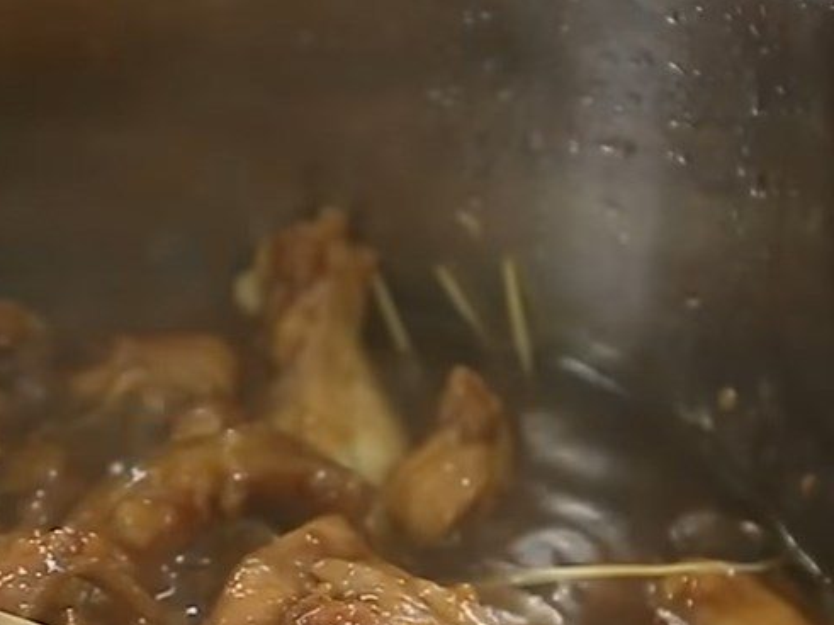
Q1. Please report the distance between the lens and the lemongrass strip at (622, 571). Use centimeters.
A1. 52.3 centimeters

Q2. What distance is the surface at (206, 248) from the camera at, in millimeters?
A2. 587 millimeters

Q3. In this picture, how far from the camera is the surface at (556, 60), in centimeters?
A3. 54.1 centimeters

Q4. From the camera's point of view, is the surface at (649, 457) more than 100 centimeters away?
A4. no

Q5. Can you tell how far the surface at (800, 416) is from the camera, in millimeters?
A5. 539 millimeters

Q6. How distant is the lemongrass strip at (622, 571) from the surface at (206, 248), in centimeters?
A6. 11.3 centimeters

